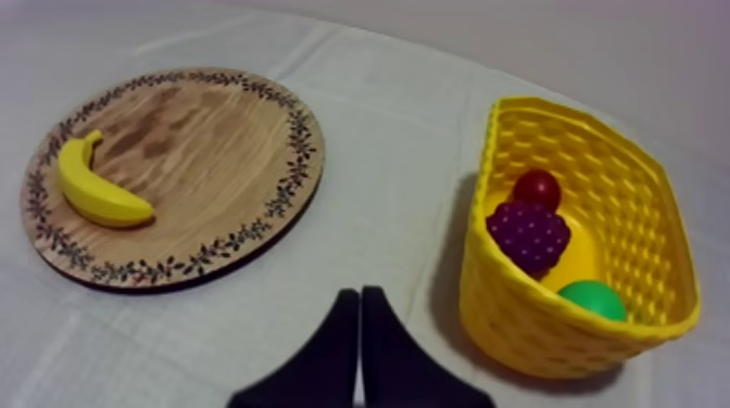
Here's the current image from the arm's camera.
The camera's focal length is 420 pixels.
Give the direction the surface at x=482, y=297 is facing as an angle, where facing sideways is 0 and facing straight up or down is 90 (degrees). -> approx. 12 deg
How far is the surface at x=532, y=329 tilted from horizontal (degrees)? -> approx. 83 deg
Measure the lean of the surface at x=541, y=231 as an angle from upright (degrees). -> approx. 81 deg
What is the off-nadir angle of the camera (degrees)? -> approx. 44 deg
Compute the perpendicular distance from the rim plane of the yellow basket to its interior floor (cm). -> approx. 10 cm
